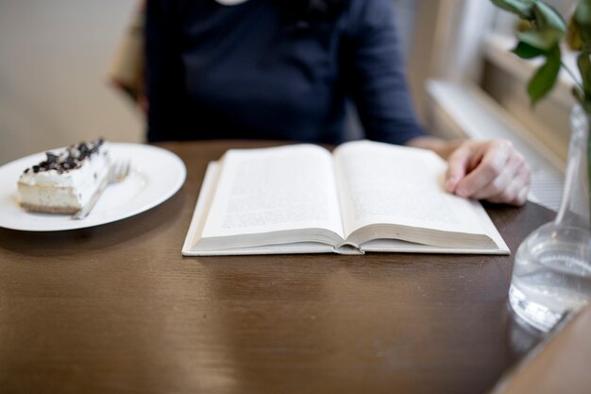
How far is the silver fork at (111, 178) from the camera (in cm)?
82.5
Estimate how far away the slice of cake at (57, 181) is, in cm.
71.8
